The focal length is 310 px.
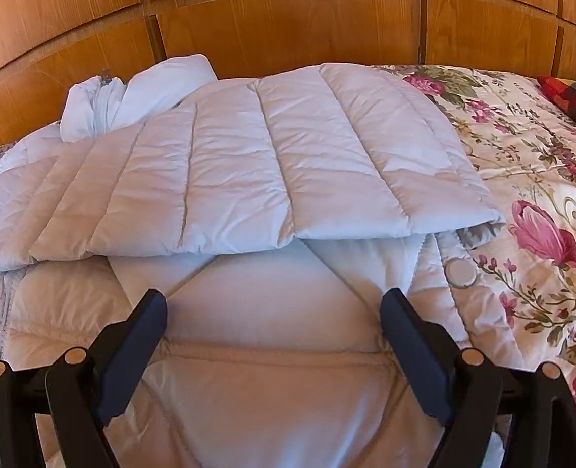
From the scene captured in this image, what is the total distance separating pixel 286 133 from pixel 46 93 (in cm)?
44.7

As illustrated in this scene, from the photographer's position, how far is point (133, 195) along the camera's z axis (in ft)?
0.491

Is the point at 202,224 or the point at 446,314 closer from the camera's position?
the point at 446,314

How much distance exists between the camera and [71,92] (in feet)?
0.820

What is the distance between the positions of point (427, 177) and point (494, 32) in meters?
0.490

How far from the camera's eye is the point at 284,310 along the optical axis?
0.113m

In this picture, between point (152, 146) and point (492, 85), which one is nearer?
point (152, 146)

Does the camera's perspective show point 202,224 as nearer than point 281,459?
No

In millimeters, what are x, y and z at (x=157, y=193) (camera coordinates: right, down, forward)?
(-66, -20, 149)

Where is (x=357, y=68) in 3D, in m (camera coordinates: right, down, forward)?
(0.052, -0.119, 0.201)

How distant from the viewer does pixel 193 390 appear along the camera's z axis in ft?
0.325

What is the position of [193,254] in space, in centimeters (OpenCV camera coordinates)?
(-4.2, 0.9, 13.6)

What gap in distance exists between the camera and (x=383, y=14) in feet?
1.156

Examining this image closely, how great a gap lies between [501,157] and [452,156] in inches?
4.39

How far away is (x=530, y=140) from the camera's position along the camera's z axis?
0.236 metres

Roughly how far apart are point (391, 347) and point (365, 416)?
0.085 feet

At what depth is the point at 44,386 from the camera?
0.059m

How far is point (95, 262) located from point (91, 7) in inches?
15.36

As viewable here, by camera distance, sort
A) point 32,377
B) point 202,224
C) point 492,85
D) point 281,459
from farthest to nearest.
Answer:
point 492,85
point 202,224
point 281,459
point 32,377

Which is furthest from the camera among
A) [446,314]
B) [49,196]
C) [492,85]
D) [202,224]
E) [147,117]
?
[492,85]

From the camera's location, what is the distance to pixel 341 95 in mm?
183

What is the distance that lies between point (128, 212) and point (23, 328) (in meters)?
0.088

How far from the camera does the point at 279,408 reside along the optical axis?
9.4 centimetres
